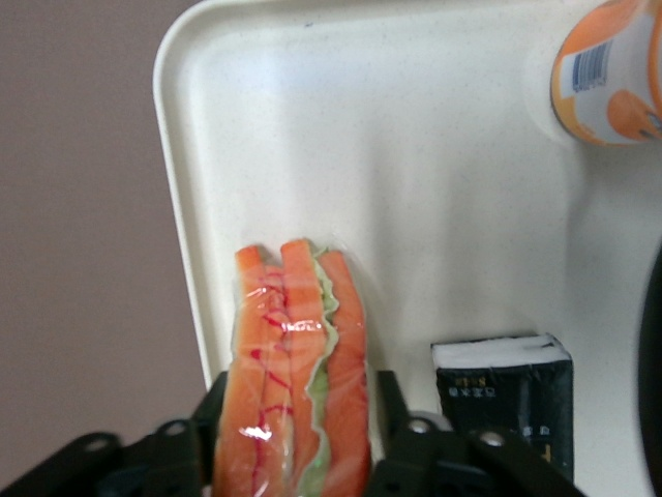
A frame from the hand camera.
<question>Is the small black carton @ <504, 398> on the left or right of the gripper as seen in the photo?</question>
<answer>right</answer>
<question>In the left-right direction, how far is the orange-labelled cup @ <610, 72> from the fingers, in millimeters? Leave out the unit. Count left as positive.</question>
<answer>-86</answer>
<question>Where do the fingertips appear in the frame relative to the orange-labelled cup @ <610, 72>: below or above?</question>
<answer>below</answer>
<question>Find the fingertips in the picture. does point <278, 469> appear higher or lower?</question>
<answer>lower</answer>
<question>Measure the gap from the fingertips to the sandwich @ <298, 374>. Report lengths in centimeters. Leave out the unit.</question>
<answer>3.3</answer>
